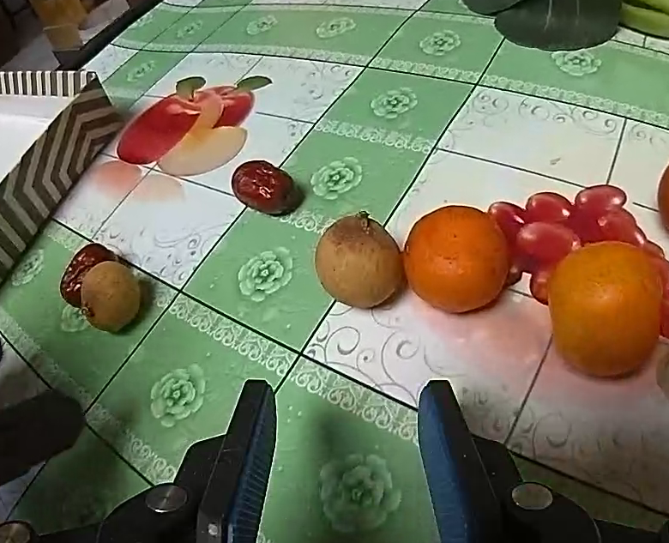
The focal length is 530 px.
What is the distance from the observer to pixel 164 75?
1.012 ft

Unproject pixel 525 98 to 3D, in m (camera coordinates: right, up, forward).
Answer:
(0.081, 0.073, 0.206)

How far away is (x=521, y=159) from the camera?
0.608ft

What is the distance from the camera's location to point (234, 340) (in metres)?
0.173

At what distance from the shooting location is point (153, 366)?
6.89 inches

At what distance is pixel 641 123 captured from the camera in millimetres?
182

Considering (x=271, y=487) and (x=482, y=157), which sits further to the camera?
(x=482, y=157)

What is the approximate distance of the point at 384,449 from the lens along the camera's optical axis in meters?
0.138

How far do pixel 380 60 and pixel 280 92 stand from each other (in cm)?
5.3

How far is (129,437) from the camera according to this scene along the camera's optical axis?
15.9 cm

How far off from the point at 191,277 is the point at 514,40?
186 mm

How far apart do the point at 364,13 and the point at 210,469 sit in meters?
0.274

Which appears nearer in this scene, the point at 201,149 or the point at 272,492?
the point at 272,492

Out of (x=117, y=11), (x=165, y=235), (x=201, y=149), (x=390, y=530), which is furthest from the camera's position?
(x=117, y=11)

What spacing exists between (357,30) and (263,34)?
6.4 cm

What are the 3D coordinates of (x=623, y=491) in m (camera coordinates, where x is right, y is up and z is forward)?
(0.074, -0.057, 0.112)

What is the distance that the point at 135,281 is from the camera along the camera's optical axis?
18.6 centimetres

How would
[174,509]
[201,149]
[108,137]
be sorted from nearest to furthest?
1. [174,509]
2. [201,149]
3. [108,137]

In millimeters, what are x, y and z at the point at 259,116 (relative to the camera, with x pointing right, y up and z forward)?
(-36, 75, 246)

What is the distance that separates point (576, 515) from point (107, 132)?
0.283 meters

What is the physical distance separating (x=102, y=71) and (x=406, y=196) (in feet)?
0.900

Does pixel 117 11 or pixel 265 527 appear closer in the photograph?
pixel 265 527

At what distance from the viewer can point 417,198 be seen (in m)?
0.188
